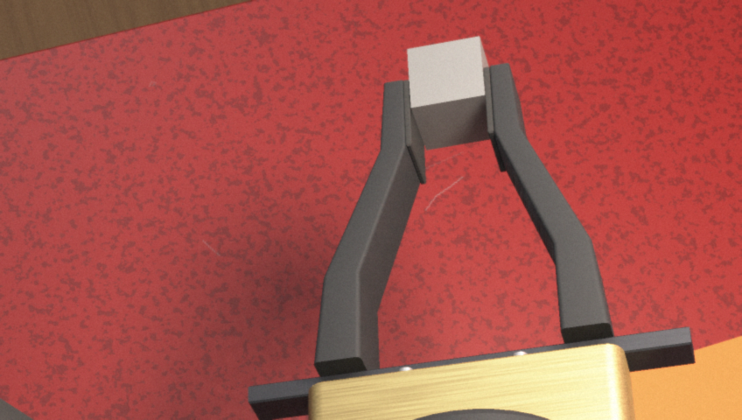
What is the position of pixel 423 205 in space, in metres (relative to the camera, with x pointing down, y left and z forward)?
(-0.002, -0.021, 0.816)

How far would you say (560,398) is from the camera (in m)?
0.57

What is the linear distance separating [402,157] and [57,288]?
0.674 ft

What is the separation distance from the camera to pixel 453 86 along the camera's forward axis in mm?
647

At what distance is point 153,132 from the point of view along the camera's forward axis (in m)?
0.82

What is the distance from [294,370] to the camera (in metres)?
0.78

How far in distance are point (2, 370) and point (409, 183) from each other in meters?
0.21

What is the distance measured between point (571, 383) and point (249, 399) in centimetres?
9.8

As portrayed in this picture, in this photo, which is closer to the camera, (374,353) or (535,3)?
(374,353)

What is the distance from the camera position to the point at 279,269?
2.618 feet

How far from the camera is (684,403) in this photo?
2.535ft

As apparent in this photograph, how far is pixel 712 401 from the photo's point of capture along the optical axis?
0.77 m

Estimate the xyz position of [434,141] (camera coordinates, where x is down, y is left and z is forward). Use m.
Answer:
(-0.022, -0.021, 0.661)

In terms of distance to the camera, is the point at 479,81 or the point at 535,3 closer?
the point at 479,81

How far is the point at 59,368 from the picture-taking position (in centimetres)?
77.1

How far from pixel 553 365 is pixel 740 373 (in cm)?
22.0

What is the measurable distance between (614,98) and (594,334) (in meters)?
0.27

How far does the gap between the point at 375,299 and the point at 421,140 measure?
60 millimetres

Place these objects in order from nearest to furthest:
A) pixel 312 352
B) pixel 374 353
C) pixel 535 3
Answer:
pixel 374 353
pixel 312 352
pixel 535 3

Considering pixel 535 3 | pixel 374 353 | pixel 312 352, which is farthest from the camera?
pixel 535 3

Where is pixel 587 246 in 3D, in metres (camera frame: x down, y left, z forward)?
(0.011, -0.064, 0.601)

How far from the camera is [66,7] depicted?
184.6 cm
